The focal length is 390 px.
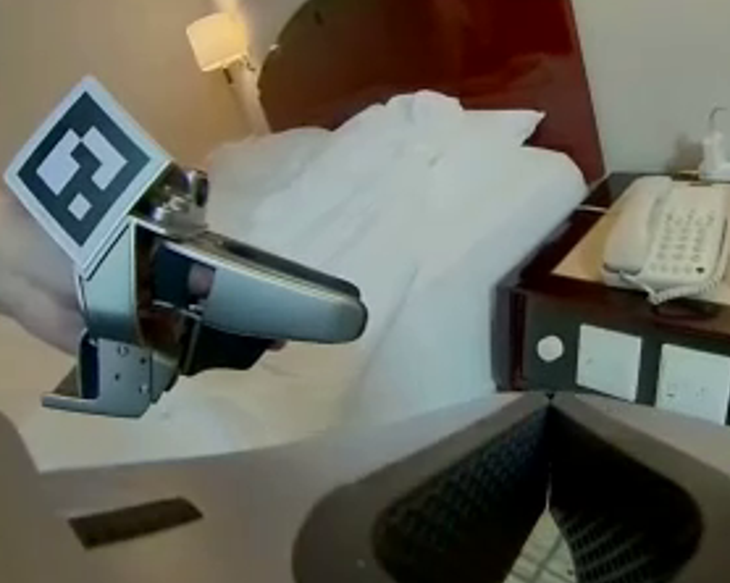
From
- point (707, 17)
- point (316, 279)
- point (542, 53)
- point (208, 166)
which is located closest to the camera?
point (316, 279)

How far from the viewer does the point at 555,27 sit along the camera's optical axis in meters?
0.639

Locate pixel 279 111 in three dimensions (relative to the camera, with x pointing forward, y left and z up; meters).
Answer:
(2.132, 0.509, 0.932)

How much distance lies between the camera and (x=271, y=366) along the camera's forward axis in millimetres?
496

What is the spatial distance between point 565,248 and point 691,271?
0.240 meters

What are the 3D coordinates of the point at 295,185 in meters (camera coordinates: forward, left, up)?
(0.732, 0.129, 0.183)

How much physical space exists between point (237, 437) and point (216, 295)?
0.284 m

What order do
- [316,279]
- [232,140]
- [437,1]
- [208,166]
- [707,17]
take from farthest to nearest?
[232,140], [208,166], [437,1], [707,17], [316,279]

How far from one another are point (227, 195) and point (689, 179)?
124.3 cm

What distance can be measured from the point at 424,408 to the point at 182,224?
0.463 m

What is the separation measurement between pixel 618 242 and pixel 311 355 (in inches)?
15.90

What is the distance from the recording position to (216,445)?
17.87 inches

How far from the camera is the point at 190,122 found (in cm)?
277.2

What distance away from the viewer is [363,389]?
538 millimetres

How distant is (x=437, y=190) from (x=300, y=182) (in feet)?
0.800

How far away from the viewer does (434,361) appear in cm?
59.7

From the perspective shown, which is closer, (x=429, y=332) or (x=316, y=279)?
(x=316, y=279)

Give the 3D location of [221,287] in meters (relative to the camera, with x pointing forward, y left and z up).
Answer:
(0.222, 0.074, 0.001)

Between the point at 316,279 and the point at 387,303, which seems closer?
the point at 316,279

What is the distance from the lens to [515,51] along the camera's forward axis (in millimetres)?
756

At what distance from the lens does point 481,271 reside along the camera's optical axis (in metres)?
0.617

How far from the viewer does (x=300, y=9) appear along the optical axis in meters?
1.455

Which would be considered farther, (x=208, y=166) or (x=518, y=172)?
(x=208, y=166)
